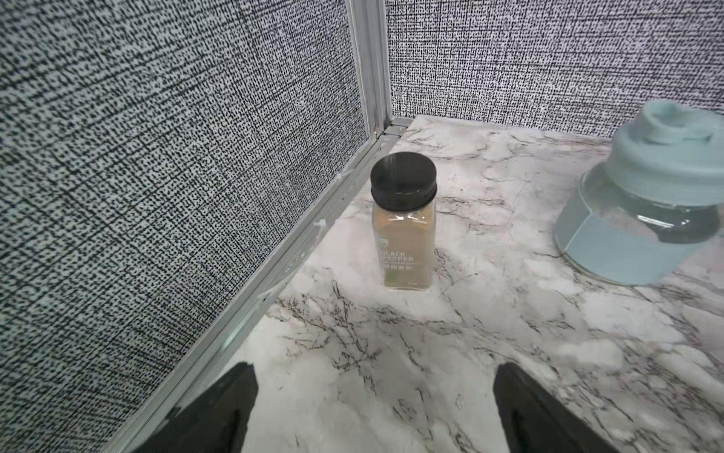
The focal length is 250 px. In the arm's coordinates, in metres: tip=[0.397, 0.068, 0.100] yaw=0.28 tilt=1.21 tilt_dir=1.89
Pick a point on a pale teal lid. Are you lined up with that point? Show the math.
Pale teal lid: pixel (664, 164)
Spot straight below the gripper: (385, 420)
Offset right in the picture ≈ 0.166 m
Offset up in the picture ≈ 0.094 m
Picture right, in the arm's axes = (cos(yaw), sin(yaw)) = (cos(0.28), sin(0.28)) = (0.961, 0.276)
Picture up, in the arm's axes = (-sin(yaw), cos(yaw)) = (-0.276, 0.961)
Move = offset right × picture right + offset up × picture up = 0.166 × (0.961, 0.276) + 0.094 × (-0.276, 0.961) = (0.134, 0.136) m
New position = tip + move = (0.397, 0.068) + (0.134, 0.136) = (0.531, 0.204) m
Length of the move = √(0.134² + 0.136²) = 0.191 m
Lined up (within 0.02 m)? 0.191 ≥ 0.02, so no
